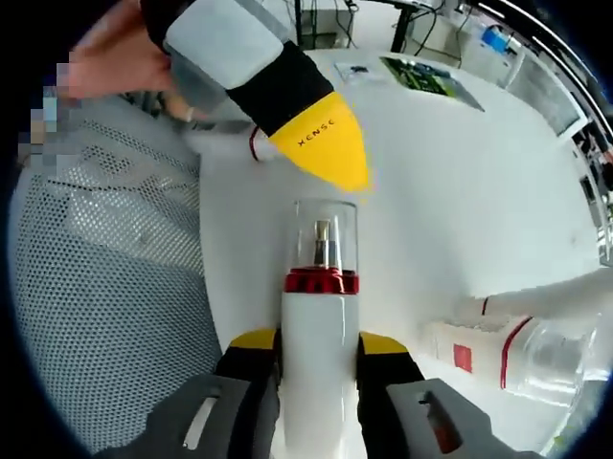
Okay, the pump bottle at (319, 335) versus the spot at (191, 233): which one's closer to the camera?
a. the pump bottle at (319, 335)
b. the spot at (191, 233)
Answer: a
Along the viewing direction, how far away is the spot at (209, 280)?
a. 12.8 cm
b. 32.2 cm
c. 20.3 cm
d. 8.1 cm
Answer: a
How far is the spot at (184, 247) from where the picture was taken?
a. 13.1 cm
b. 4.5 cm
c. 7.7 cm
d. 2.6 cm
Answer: a
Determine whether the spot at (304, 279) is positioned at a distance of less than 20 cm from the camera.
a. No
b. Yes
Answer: b
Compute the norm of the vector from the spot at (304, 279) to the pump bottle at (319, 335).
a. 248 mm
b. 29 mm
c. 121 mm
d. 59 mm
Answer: b
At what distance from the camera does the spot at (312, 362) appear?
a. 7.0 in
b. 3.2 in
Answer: b
